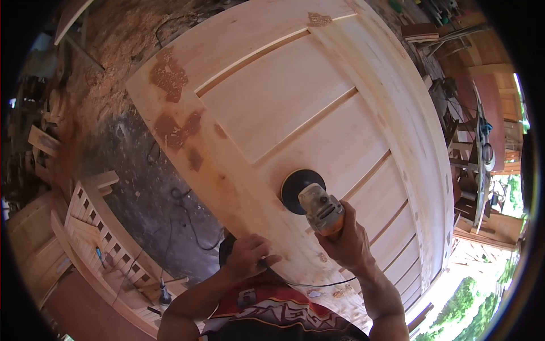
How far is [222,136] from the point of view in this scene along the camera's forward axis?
35.7 cm

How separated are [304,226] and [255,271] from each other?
16.5 cm

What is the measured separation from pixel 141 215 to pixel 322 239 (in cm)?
148.4

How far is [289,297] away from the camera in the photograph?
1.209 ft

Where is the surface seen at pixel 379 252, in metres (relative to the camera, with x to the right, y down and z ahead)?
(0.396, 0.281, 0.480)

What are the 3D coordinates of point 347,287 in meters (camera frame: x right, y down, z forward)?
(0.281, 0.403, 0.471)

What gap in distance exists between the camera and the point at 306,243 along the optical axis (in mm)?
425

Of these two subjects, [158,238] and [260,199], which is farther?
[158,238]

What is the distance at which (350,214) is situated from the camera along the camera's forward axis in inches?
11.72

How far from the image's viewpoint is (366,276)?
264mm

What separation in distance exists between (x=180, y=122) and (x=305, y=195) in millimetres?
304

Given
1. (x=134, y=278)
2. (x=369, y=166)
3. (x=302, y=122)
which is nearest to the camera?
(x=302, y=122)

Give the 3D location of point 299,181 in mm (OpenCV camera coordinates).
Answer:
(75, 20, 413)

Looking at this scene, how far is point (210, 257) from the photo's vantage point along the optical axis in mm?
1397

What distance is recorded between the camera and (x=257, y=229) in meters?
0.389

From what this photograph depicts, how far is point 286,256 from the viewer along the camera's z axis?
414 mm

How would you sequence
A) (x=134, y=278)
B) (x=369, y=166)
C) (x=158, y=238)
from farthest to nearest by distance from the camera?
(x=158, y=238), (x=134, y=278), (x=369, y=166)

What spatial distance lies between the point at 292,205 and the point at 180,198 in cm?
106.8

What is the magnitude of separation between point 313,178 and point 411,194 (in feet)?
1.346

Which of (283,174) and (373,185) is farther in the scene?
(373,185)

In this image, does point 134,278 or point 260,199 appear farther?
point 134,278

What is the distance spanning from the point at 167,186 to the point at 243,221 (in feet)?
3.485

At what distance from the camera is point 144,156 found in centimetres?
112.3
